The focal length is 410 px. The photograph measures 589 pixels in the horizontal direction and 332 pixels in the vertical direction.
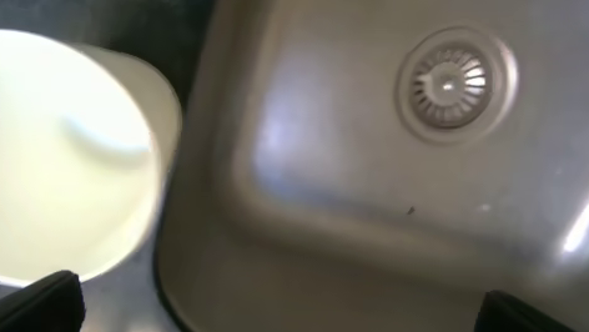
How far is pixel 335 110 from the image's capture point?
0.653 ft

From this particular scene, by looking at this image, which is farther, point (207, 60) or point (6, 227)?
point (207, 60)

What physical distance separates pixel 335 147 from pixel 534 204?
116 millimetres

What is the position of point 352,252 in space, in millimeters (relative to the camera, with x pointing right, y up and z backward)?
(31, -47, -223)

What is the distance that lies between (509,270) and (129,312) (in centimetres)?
21.3

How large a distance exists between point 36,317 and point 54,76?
85 millimetres

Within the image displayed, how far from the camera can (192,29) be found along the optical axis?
18.1 centimetres

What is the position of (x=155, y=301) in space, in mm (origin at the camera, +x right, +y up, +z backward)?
(-76, -73, -219)

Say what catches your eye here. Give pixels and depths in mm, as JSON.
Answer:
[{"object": "open white cup", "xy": [13, 157], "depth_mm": 134}, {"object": "drain", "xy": [449, 81], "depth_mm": 199}]

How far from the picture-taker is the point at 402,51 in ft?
0.626

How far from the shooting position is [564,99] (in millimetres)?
208

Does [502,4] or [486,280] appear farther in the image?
[486,280]

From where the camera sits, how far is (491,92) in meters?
0.203

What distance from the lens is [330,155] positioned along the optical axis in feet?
0.675

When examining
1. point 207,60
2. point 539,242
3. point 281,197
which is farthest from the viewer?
point 539,242

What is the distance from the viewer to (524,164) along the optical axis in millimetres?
216

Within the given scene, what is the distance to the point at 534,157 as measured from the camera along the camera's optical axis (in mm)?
215

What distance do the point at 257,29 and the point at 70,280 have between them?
0.435 feet
